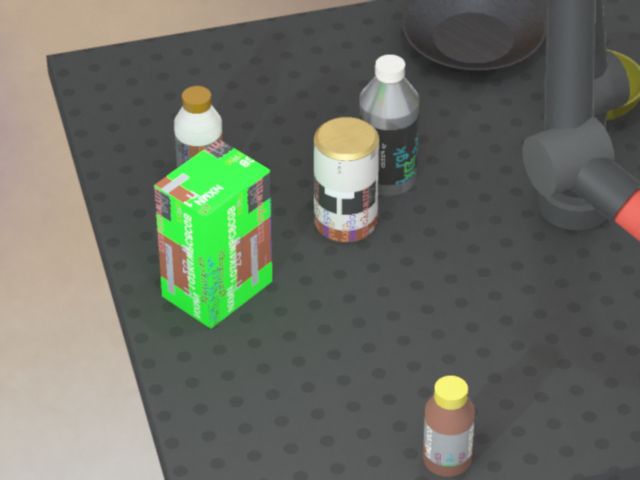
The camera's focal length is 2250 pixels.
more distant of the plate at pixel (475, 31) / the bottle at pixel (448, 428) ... The plate
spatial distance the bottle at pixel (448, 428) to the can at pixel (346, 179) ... 0.33 m
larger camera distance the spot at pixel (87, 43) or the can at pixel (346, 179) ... The spot at pixel (87, 43)
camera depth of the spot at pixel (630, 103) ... 2.46 m
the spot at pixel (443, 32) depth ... 2.60 m
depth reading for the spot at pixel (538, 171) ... 2.11 m
